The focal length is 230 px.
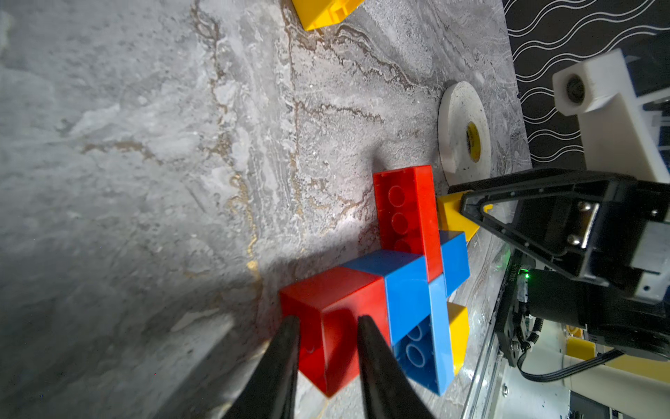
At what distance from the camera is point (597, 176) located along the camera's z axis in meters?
0.142

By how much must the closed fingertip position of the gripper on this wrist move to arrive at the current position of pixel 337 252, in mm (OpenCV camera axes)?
(4, -21, 39)

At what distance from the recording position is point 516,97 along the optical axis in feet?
1.414

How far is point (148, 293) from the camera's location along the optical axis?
0.079m

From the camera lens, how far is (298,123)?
0.122 metres

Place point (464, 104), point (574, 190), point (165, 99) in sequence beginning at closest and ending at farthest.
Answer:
1. point (165, 99)
2. point (574, 190)
3. point (464, 104)

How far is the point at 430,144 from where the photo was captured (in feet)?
0.698

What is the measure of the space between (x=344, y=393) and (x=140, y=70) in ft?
0.557

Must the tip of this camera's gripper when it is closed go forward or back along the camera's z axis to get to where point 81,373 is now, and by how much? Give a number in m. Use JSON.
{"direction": "back", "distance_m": 0.027}

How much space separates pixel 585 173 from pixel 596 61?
0.067 metres

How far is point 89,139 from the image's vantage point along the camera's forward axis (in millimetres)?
72

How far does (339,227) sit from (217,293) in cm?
6.9

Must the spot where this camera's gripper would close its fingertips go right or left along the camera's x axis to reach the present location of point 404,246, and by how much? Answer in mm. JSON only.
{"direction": "right", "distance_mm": 45}

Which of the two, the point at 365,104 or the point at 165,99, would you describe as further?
the point at 365,104

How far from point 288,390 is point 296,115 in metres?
0.110

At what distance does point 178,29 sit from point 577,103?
25.0 cm

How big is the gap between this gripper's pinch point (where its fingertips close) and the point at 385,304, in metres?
0.030

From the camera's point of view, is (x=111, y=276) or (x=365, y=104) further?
(x=365, y=104)

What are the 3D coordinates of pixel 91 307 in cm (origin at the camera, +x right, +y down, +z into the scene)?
(-7.2, 3.1, 7.0)

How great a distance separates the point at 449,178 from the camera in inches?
8.91

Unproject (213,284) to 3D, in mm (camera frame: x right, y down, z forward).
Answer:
(-45, 31, 92)

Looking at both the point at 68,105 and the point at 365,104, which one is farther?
the point at 365,104

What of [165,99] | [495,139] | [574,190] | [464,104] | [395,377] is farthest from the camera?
[495,139]

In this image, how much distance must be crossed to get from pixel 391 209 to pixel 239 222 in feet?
0.298

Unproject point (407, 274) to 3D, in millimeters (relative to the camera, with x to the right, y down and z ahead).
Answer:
(40, 37, 121)

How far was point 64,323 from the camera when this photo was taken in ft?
0.219

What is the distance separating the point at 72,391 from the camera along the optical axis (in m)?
0.067
